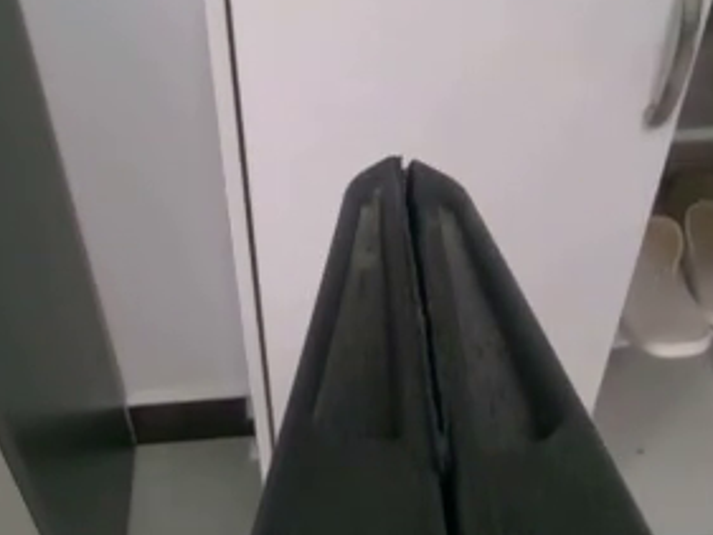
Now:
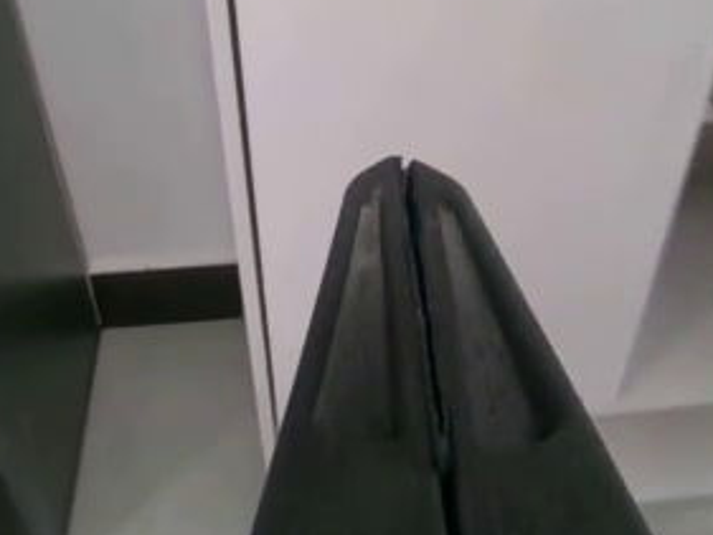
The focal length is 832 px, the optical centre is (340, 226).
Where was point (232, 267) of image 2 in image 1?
[243, 396]
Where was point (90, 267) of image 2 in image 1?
[127, 399]
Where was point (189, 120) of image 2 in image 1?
[213, 292]
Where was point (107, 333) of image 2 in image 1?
[140, 449]
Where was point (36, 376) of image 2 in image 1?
[92, 514]
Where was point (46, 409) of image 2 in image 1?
out of view
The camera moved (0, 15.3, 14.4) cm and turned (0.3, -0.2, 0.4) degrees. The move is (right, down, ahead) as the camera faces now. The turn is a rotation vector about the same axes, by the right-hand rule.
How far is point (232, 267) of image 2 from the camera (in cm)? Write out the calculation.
Same point in image 1: (243, 396)
Lens distortion: small
Without the rotation = (243, 396) rotated by (-0.3, 0.2, -0.4) degrees = (247, 401)
Shift in y = 401 − 267 = 134 px
Pixels from centre = 401 − 226 = 175 px
Depth = (focal length × move down − pixels from centre × move ahead) ÷ shift = (832 × 15.3 − 175 × 14.4) ÷ 134 = (12729.6 − 2520) ÷ 134 = 10209.6 ÷ 134 = 76.2 cm
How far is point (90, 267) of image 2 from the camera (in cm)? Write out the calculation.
Same point in image 1: (127, 399)
Lens distortion: small
Without the rotation = (127, 399) rotated by (-0.3, 0.2, -0.4) degrees = (131, 405)
Shift in y = 405 − 267 = 138 px
Pixels from centre = 405 − 226 = 179 px
Depth = (focal length × move down − pixels from centre × move ahead) ÷ shift = (832 × 15.3 − 179 × 14.4) ÷ 138 = (12729.6 − 2577.6) ÷ 138 = 10152 ÷ 138 = 73.6 cm
